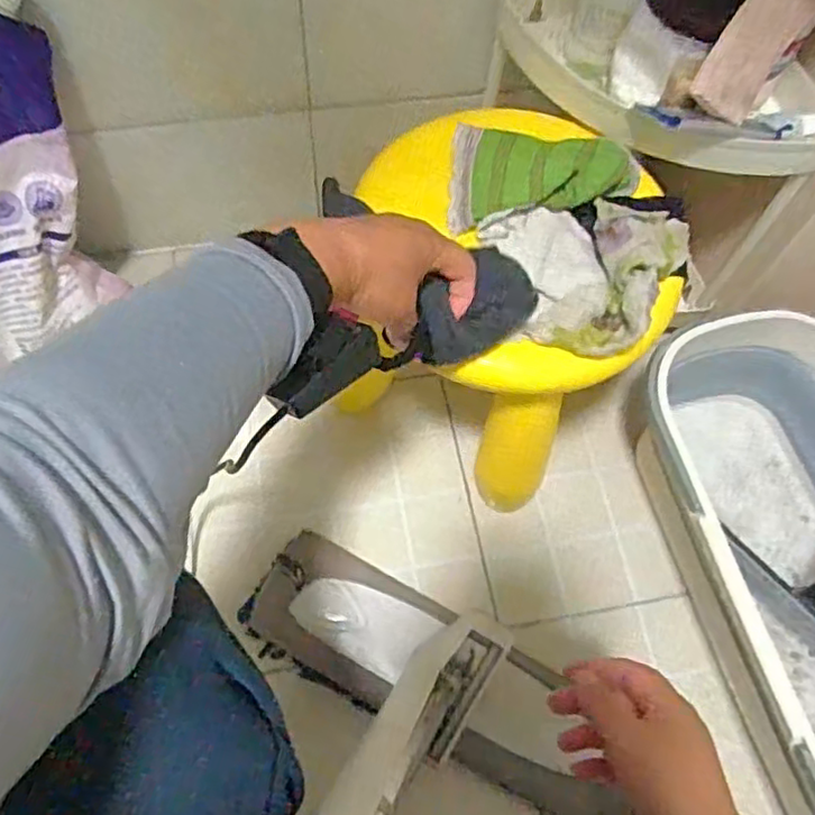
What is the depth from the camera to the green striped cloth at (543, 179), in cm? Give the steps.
Edges: (450, 175), (635, 189)
True size parallel to the image plane ≈ 15.5 cm
Apparent size = sqrt((635 - 450)^2 + (189 - 175)^2) = 186 px
Focal length ≈ 720 px
Distance = focal length * true size / apparent size = 720 * 15.5 / 186 = 60.0 cm
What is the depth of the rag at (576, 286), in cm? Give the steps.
Edges: (478, 234), (689, 234)
True size parallel to the image plane ≈ 16.8 cm
Apparent size = 689 - 478 = 211 px
Distance = focal length * true size / apparent size = 720 * 16.8 / 211 = 57.3 cm
